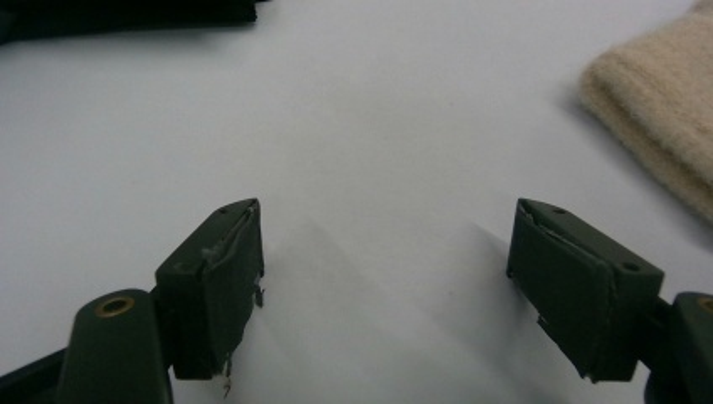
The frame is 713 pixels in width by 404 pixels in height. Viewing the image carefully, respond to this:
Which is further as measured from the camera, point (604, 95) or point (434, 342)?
point (604, 95)

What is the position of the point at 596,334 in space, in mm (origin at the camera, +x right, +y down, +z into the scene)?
(42, 23, 63)

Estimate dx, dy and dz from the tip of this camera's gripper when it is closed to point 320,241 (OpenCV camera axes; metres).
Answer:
(-0.020, 0.006, 0.001)

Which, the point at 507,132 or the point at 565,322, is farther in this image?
the point at 507,132

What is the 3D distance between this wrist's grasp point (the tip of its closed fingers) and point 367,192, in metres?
0.014

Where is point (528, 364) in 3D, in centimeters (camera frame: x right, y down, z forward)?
(4.6, 4.3, 9.7)

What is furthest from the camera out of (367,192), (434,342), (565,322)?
(367,192)

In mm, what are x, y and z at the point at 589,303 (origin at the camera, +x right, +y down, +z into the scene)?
(42, 18, 65)

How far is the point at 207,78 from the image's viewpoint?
0.148 meters

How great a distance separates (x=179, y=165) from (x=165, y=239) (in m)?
0.028

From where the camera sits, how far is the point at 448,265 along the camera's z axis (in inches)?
4.32

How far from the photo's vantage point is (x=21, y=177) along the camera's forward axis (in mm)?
124

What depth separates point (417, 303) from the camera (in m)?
0.104

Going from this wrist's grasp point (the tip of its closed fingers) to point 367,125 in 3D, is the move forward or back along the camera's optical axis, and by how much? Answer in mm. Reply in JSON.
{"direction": "forward", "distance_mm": 24}

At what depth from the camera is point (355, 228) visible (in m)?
0.116

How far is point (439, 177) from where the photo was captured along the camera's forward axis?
0.409 feet

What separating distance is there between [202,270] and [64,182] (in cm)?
9.7

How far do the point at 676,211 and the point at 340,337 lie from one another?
0.116 meters

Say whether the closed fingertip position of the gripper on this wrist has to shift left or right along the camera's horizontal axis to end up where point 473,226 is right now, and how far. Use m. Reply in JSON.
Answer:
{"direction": "right", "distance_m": 0.028}

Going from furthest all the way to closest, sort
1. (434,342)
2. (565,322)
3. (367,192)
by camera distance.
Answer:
(367,192), (434,342), (565,322)

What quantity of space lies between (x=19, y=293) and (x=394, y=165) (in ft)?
0.392

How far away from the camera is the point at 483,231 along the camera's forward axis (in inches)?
4.53

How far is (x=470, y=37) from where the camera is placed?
16.0 cm

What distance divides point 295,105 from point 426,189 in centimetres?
6.0

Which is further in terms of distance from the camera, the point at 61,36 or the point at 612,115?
the point at 61,36

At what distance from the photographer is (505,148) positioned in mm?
131

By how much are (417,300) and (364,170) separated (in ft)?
0.154
